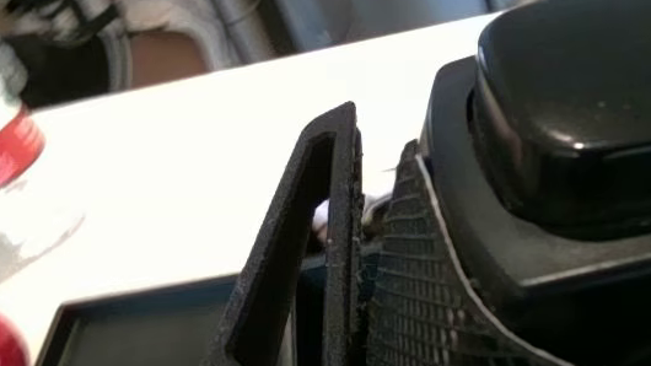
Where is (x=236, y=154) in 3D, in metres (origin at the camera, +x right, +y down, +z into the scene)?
(-0.063, -0.021, 0.577)

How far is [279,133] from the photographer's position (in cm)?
57.5

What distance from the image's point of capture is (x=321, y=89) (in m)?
0.597

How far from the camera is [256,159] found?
0.563 metres

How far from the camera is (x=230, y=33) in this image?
1.485m

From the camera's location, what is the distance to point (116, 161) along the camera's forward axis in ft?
2.059

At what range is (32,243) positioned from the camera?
1.890ft

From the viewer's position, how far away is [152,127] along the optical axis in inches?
25.34

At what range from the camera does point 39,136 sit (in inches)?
21.90

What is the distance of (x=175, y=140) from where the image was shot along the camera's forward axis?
620 millimetres
